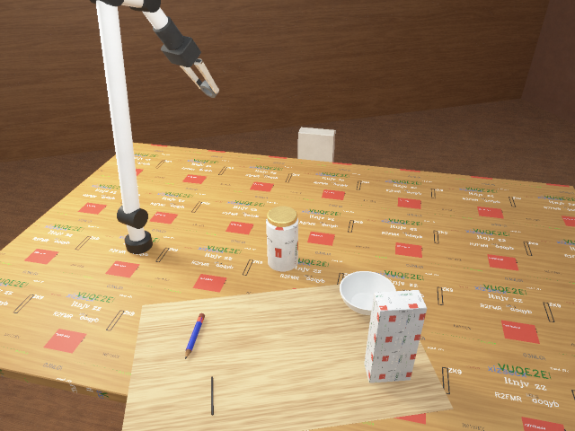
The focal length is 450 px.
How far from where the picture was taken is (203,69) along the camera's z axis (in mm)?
1200

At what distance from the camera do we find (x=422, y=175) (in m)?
1.534

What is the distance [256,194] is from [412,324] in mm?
772

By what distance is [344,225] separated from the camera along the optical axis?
129.6cm

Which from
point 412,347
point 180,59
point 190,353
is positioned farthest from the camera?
point 180,59

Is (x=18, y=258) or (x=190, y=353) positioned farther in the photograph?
(x=18, y=258)

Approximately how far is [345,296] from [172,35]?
754 mm

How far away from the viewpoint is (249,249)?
121.0cm

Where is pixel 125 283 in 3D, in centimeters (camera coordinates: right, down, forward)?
(-39.4, 16.5, 110.4)

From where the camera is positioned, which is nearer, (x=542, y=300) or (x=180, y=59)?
(x=542, y=300)

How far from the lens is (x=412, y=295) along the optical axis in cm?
78.6

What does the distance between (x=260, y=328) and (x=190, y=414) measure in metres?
0.232

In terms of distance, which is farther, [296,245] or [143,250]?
[143,250]

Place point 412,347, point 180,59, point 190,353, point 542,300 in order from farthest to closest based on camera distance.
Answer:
point 180,59 → point 542,300 → point 190,353 → point 412,347

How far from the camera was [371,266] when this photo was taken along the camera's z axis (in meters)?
1.150

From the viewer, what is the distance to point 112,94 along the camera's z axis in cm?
100.0

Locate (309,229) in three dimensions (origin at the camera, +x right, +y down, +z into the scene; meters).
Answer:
(0.062, 0.039, 1.283)

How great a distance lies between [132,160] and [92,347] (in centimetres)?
43.1

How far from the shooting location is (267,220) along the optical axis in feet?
3.555

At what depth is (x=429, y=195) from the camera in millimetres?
1429

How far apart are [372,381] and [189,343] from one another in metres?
0.374

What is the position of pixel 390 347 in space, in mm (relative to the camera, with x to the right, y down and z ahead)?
(184, 235, 812)

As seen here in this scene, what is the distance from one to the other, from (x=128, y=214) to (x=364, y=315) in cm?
62.5
